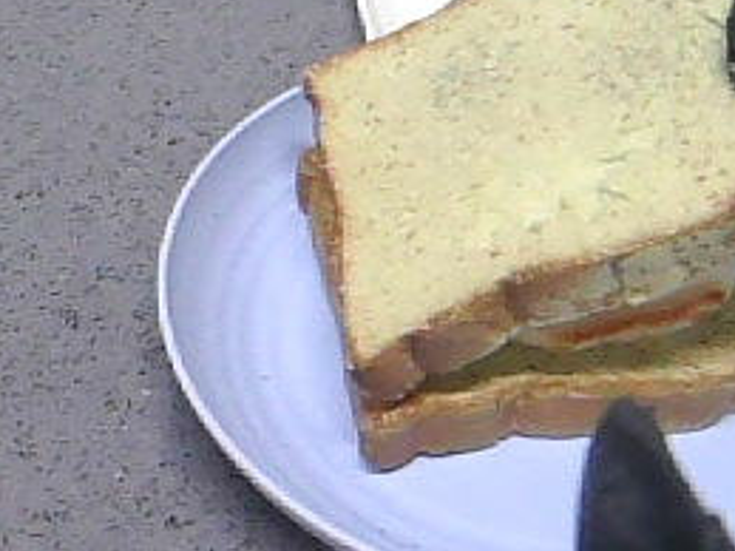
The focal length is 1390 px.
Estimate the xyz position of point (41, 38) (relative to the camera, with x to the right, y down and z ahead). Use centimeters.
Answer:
(-12.3, -8.9, 51.5)

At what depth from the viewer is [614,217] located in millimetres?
338

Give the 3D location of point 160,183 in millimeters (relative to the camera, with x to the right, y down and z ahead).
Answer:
(-68, -30, 455)

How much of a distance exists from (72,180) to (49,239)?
3.0 centimetres

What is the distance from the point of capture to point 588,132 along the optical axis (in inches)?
13.88

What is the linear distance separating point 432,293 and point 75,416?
107 mm

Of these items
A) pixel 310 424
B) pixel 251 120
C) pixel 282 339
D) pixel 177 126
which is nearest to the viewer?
pixel 310 424

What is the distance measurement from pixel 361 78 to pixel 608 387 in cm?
10.9

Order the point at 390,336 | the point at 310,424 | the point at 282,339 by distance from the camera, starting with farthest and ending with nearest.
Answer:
the point at 282,339, the point at 310,424, the point at 390,336

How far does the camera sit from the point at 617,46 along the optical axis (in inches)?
14.30

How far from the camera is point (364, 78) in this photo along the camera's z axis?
39.3 cm

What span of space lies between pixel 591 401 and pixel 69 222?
177 mm

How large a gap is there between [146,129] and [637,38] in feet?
0.606

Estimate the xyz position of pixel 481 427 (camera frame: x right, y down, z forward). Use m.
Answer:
(0.029, 0.039, 0.363)

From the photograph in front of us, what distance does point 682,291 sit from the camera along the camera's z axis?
0.349 meters

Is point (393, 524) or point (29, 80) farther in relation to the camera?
point (29, 80)

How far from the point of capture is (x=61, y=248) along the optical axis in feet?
1.408

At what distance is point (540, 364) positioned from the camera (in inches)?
14.42

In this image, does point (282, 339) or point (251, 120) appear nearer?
point (282, 339)

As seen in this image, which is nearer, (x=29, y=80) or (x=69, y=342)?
(x=69, y=342)

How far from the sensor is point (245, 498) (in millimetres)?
360

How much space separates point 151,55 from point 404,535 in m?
0.236

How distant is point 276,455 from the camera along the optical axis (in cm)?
35.8
